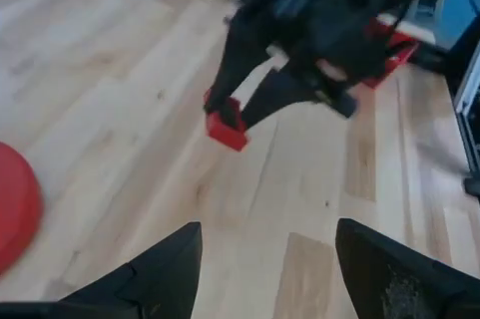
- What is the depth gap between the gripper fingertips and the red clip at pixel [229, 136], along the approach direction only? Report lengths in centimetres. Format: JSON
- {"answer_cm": 16.6}
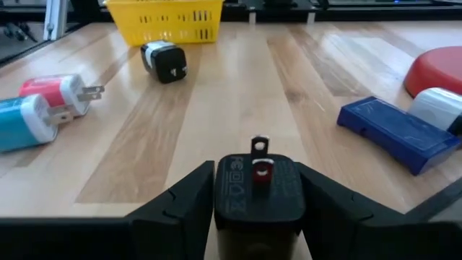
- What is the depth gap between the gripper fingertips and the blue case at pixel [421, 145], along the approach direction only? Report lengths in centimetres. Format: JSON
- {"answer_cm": 2.9}
